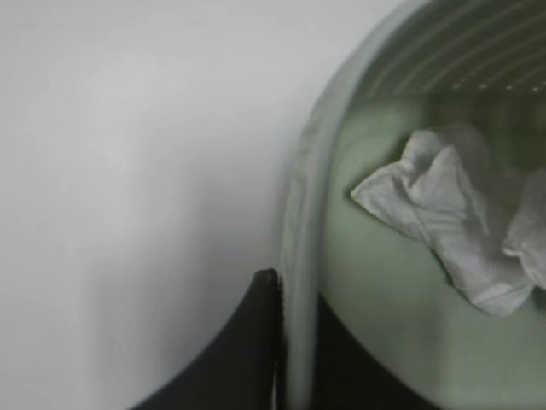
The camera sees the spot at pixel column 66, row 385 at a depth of 0.203 m.
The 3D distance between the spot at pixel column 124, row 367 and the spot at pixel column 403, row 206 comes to 0.157 m.
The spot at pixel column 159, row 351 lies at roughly 0.211 m from the camera.
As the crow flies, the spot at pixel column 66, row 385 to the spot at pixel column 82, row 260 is 0.061 m.
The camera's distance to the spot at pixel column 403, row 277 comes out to 0.202 m.
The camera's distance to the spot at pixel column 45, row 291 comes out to 0.200 m.
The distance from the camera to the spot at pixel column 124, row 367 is 0.208 m.
